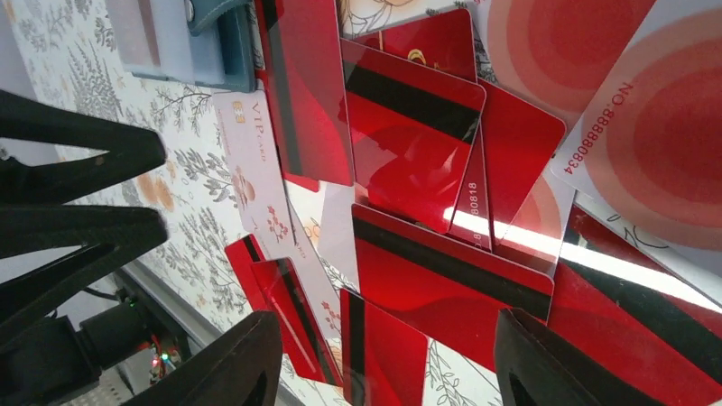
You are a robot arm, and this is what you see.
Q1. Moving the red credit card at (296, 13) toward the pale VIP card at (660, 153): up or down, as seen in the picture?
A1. Down.

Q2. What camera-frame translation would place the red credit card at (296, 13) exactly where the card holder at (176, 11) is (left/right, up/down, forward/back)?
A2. Left by 65 mm; up by 15 mm; forward by 29 mm.

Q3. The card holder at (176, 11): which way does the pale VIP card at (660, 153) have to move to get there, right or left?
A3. Left.

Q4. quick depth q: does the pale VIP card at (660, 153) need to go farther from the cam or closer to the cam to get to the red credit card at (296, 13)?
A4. Farther.

